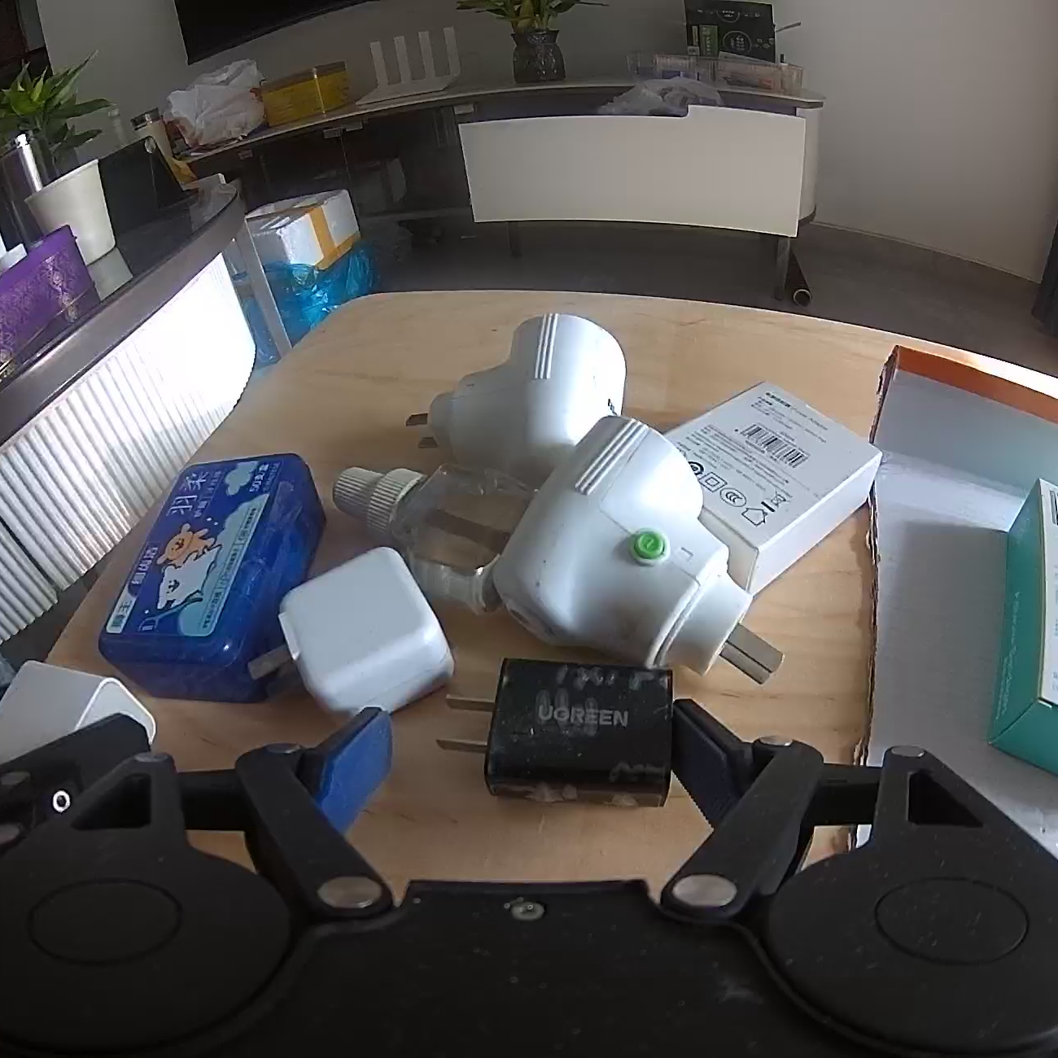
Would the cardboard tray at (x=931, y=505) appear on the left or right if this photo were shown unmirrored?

Right

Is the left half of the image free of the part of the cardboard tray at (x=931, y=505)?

Yes

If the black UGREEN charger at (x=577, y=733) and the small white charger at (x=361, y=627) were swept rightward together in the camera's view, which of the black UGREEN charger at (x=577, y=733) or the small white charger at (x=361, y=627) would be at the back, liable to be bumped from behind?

The small white charger

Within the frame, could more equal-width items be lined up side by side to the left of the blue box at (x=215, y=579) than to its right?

No

